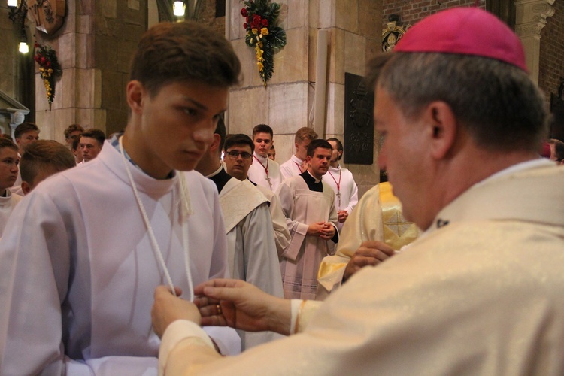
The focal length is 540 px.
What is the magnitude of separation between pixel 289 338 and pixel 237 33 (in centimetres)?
649

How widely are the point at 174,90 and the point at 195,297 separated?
59 centimetres

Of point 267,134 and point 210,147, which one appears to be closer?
point 210,147

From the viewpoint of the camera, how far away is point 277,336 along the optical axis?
3088mm

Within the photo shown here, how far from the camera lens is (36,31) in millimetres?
9977

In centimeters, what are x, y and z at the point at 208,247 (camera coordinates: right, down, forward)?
(-25, 20, 182)

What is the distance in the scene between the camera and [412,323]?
840 millimetres

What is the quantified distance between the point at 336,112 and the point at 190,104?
16.8 feet

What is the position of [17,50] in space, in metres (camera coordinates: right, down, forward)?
(-8.35, -4.33, 17.09)

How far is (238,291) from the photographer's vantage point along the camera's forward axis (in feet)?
4.79

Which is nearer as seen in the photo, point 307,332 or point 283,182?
point 307,332

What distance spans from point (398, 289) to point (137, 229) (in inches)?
38.4

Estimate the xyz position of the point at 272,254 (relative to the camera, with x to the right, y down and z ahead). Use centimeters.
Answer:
(-5, 37, 302)

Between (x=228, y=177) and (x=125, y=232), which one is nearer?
(x=125, y=232)

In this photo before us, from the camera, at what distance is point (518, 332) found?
0.83m

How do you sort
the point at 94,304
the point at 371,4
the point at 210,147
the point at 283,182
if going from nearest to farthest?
the point at 94,304 → the point at 210,147 → the point at 283,182 → the point at 371,4

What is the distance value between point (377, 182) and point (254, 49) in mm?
2376

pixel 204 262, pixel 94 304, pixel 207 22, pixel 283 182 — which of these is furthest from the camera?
pixel 207 22

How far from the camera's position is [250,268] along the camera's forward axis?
2.97 meters

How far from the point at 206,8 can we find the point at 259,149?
11.2 metres

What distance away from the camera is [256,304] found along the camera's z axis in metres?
1.46

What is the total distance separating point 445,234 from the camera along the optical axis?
0.91 meters

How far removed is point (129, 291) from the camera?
61.4 inches
